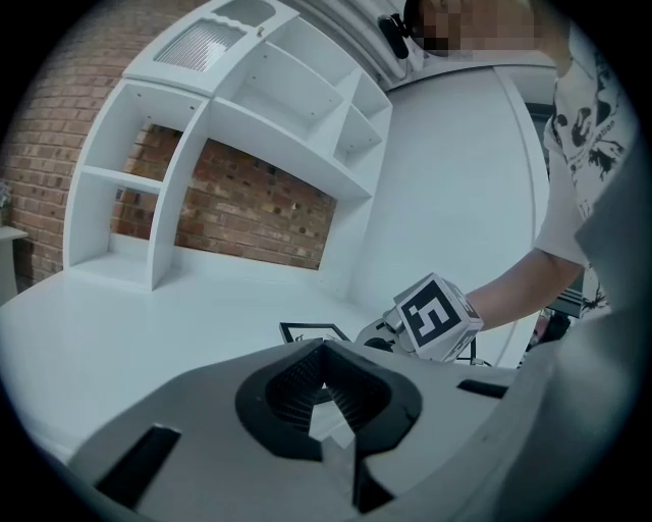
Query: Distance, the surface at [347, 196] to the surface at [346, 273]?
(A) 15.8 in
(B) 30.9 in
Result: (A)
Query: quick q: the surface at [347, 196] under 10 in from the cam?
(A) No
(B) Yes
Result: (A)
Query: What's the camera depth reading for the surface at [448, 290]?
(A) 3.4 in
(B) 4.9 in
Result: (B)
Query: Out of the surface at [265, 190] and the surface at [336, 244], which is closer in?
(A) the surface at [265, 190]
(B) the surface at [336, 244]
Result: (A)
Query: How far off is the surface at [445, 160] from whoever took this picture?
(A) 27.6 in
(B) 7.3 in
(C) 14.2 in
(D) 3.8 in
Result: (A)
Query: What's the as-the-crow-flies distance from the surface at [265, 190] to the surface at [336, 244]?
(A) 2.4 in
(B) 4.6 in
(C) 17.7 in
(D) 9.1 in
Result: (C)
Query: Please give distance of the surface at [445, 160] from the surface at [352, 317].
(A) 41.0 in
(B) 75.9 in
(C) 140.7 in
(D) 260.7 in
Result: (A)
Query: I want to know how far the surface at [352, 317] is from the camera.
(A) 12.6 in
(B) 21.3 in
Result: (B)
